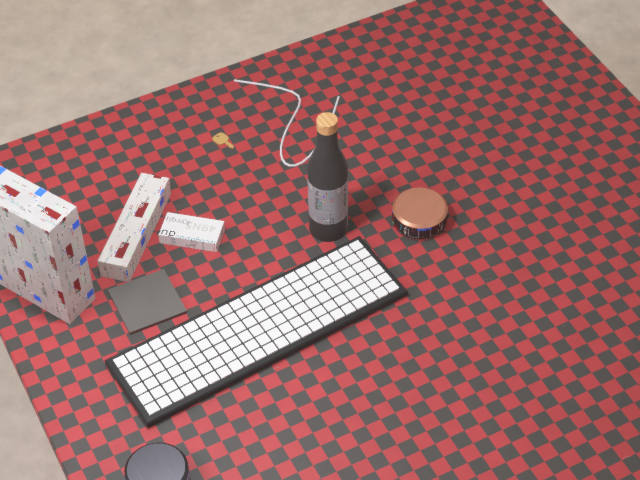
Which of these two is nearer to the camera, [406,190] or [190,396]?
[190,396]

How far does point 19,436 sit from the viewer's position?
2959mm

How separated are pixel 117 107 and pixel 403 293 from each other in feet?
2.036

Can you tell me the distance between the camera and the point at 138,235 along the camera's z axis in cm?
217.9

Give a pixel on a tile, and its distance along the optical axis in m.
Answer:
(147, 301), 2.134 m

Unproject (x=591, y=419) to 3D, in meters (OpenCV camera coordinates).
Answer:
(0.374, 0.248, 1.995)

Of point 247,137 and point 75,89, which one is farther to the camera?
point 75,89

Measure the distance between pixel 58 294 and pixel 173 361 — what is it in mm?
193

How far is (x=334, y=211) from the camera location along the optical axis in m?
2.165

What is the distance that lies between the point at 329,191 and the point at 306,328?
20.7 cm

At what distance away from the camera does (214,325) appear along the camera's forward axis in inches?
82.37

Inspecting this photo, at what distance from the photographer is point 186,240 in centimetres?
219.8

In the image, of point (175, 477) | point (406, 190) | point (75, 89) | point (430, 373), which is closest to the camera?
point (175, 477)

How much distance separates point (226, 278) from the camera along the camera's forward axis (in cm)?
216.9

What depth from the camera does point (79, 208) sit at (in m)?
2.267

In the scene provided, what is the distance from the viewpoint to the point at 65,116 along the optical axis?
3578mm

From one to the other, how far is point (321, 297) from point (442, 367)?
0.682 feet

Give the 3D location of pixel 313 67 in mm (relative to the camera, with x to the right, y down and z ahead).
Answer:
(-11, -295, 2476)
